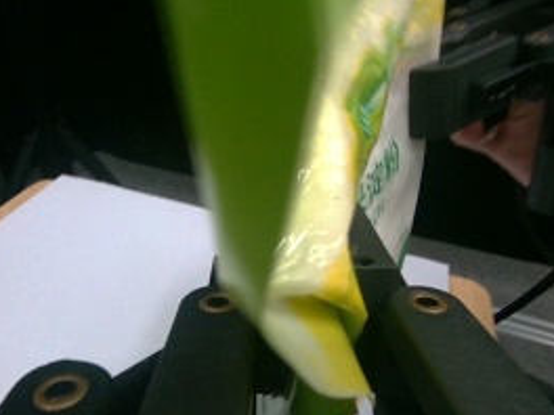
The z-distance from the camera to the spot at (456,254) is 60.2 inches.
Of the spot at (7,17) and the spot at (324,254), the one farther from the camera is the spot at (7,17).
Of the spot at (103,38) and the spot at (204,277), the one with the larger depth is the spot at (103,38).
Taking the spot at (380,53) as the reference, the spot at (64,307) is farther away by 12.8 inches.
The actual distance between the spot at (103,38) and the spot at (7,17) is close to 10.1 inches.
